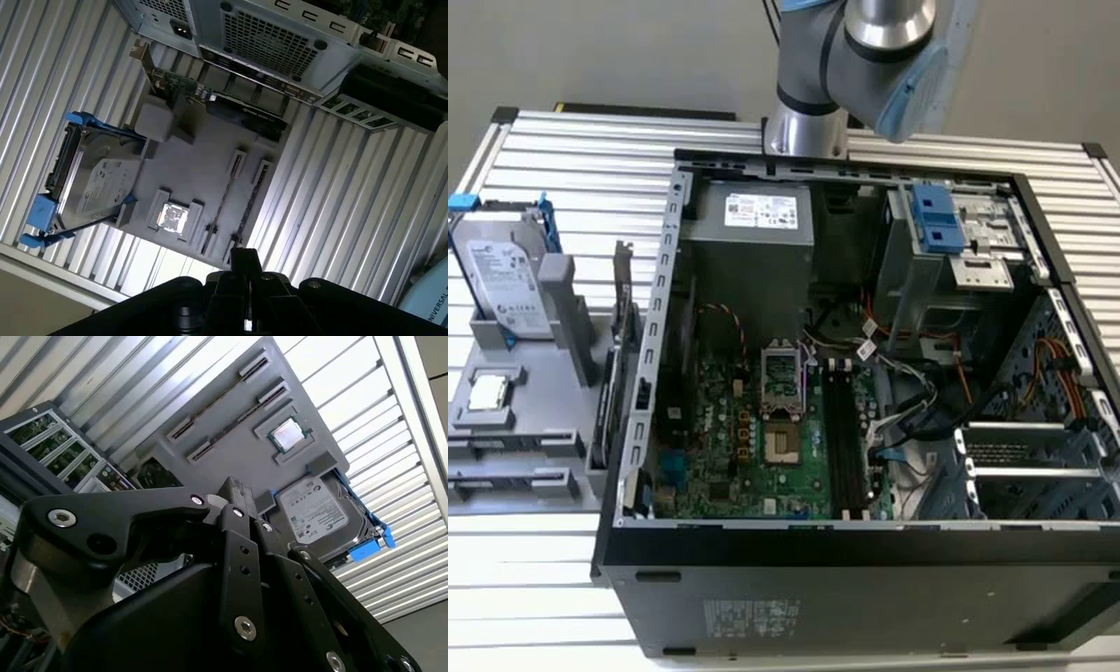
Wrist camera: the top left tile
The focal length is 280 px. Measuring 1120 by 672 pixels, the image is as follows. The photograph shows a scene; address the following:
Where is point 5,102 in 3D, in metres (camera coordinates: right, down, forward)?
(-0.306, -0.096, 0.383)

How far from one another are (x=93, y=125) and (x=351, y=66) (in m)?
0.226

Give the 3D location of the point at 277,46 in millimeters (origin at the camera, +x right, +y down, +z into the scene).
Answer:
(48, -113, 250)

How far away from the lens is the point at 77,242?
0.386 meters

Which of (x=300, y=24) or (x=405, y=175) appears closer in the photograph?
(x=300, y=24)

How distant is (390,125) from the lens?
12.47 inches

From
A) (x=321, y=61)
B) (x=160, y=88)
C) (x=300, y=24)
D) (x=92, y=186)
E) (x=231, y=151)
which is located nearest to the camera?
(x=300, y=24)

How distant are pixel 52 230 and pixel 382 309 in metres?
0.245

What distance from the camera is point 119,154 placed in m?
0.298

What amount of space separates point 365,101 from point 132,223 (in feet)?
1.024

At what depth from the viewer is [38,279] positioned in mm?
387

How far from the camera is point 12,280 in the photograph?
39.1 centimetres

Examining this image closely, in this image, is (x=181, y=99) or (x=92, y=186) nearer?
(x=92, y=186)

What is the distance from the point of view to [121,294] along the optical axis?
0.387 m

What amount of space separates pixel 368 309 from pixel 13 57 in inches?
19.43

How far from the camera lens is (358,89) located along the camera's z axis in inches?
9.22

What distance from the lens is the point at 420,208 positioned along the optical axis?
14.68 inches

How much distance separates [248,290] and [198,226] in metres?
0.260

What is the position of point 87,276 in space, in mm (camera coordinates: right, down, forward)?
(-194, 148, 387)

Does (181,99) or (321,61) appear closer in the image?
(321,61)

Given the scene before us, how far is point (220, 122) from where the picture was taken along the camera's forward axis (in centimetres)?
36.7

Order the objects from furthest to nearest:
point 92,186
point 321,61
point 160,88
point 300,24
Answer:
point 160,88 → point 92,186 → point 321,61 → point 300,24

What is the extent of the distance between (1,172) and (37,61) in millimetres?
163
